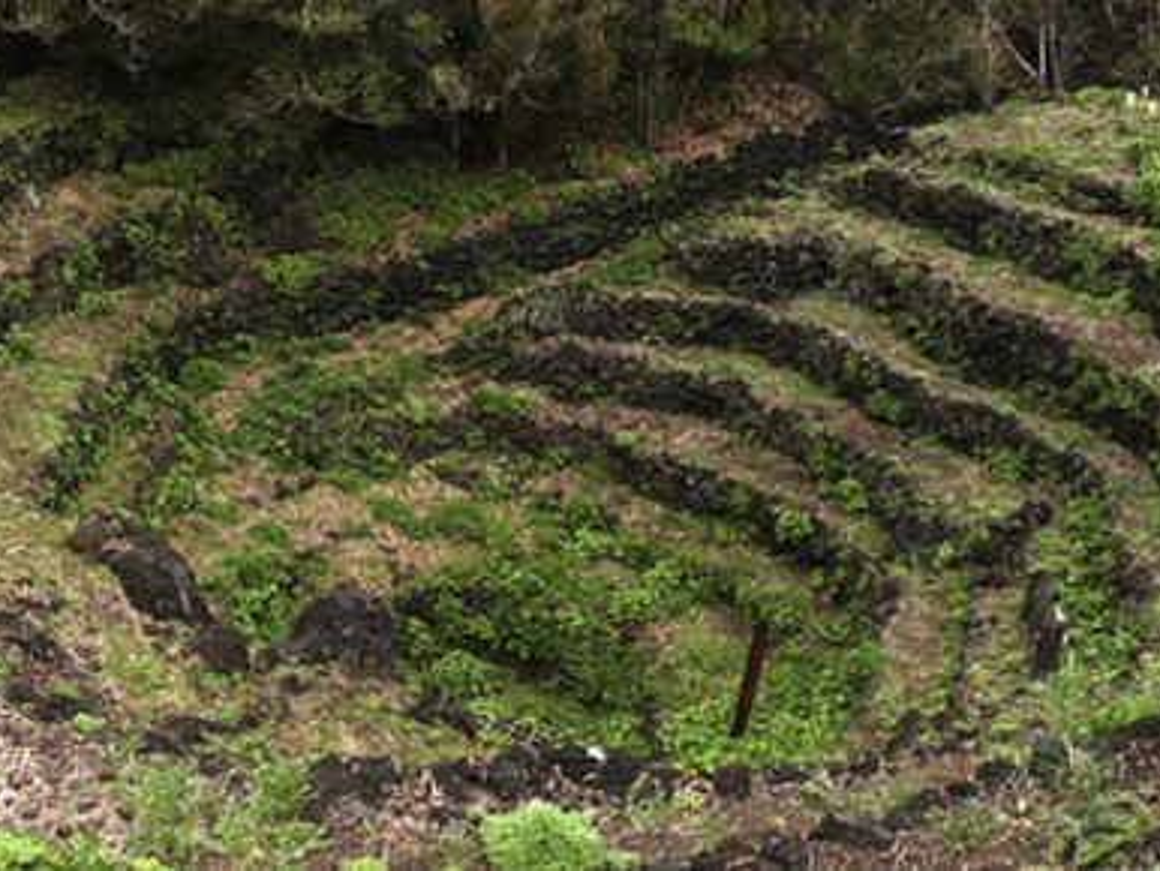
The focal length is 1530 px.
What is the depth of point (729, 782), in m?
13.320
